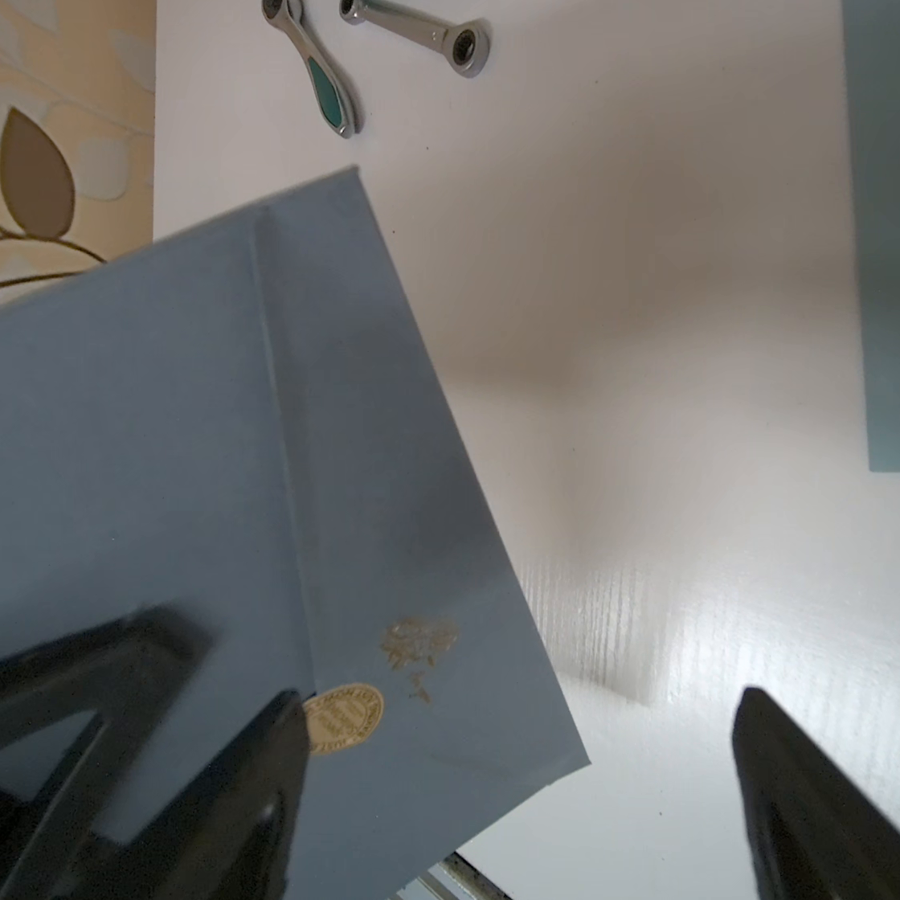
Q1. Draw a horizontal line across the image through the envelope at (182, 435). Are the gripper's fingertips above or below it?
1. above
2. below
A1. 2

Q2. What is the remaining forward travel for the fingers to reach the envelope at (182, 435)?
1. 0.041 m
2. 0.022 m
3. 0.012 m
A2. 2

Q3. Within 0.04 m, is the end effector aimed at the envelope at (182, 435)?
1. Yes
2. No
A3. 2

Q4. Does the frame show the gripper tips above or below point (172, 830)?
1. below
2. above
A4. 2

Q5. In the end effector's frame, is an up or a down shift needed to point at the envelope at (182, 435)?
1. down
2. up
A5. 2

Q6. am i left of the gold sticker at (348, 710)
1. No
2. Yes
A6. 1

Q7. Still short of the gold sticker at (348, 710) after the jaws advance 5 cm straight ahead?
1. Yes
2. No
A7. 2

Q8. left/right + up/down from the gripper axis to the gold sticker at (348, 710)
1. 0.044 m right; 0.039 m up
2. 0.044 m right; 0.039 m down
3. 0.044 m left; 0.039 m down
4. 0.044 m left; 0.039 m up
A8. 3

